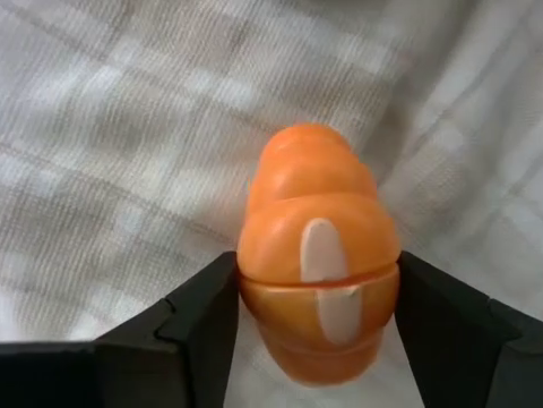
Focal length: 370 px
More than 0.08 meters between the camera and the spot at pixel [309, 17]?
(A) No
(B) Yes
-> (B)
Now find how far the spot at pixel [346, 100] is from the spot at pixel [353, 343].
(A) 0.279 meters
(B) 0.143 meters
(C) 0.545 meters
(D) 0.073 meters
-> (D)
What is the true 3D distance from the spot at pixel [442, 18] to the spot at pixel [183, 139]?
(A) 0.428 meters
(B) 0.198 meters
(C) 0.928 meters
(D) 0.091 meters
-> (D)
